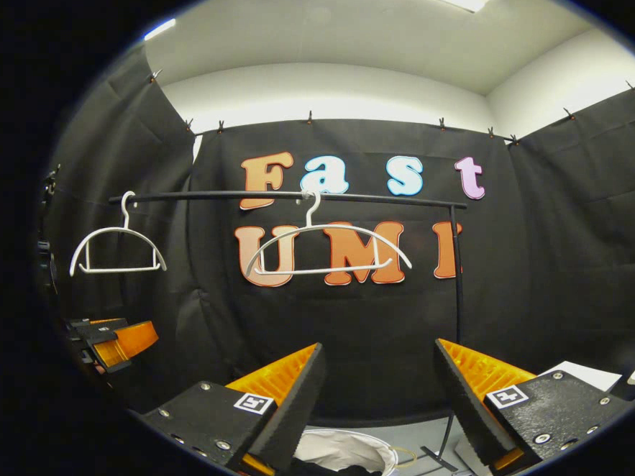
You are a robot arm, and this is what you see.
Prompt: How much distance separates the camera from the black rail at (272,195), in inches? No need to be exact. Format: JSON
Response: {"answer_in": 19}

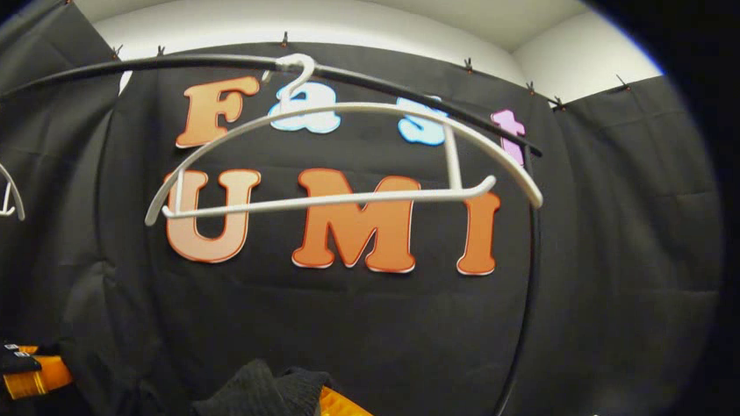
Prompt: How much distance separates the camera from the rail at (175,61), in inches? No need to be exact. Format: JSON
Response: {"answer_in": 8}

